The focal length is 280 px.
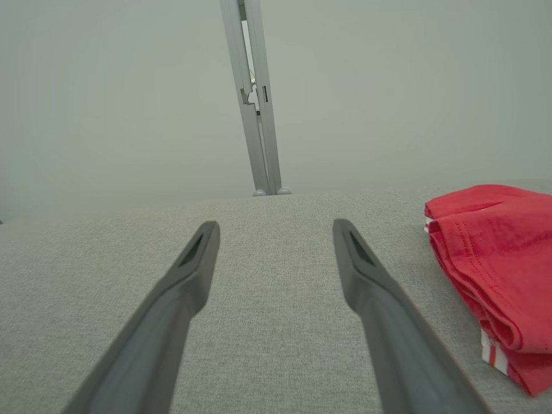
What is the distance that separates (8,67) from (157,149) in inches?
17.45

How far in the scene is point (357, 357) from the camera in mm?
208

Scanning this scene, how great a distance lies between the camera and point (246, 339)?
0.23 m

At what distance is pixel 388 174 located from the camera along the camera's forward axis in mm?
720

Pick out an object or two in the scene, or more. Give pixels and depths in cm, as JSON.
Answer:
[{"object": "garment", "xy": [535, 259], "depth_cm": 20.7}]

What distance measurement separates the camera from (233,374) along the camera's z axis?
20.6 cm

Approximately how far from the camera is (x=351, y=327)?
0.750 ft

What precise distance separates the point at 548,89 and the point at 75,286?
0.91 meters

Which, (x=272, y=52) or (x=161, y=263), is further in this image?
(x=272, y=52)

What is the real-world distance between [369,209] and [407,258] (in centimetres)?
10.6

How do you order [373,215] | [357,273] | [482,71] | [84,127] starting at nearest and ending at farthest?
[357,273]
[373,215]
[482,71]
[84,127]

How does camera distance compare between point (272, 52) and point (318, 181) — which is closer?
point (272, 52)

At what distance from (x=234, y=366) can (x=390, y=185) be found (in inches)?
24.95

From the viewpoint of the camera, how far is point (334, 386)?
7.59 inches

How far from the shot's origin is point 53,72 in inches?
26.78

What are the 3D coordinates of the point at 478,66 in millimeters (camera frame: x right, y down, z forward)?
(417, -291, 587)

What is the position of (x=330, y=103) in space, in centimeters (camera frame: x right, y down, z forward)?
(12.3, -23.7, 65.3)

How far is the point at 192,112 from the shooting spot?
69.5 cm
